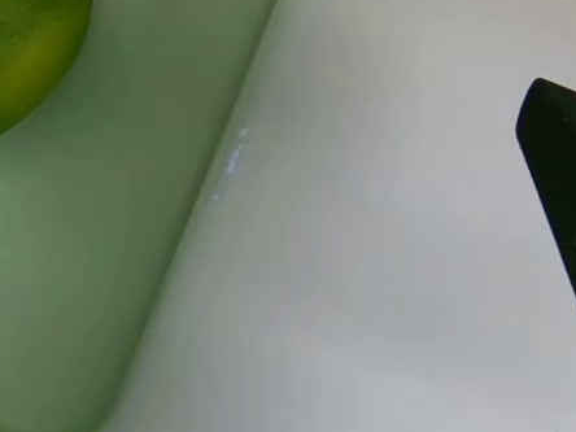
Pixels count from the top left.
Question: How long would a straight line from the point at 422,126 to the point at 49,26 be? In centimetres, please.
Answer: Approximately 13.8 cm.

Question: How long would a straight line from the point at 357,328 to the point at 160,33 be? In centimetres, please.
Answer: Approximately 12.9 cm.

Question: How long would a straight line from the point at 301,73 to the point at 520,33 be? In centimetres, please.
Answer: Approximately 7.9 cm.

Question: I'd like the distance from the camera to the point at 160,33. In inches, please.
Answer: Approximately 12.3 in.

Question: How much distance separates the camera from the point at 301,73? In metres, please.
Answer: Approximately 0.316 m.

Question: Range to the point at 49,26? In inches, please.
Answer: Approximately 10.3 in.

